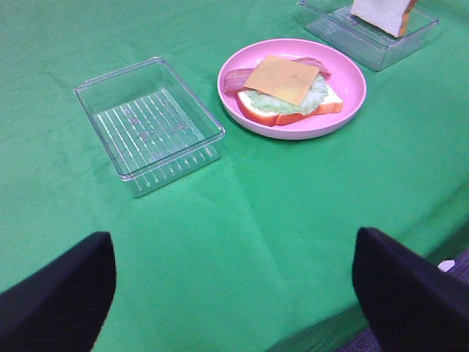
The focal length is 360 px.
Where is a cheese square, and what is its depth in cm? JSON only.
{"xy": [279, 77], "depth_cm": 52.1}
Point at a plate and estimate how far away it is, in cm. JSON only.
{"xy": [347, 81], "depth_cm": 54.0}
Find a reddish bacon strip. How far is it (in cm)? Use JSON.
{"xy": [235, 78], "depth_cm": 53.3}
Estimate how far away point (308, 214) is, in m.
0.412
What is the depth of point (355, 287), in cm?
12.0
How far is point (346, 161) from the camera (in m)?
0.460
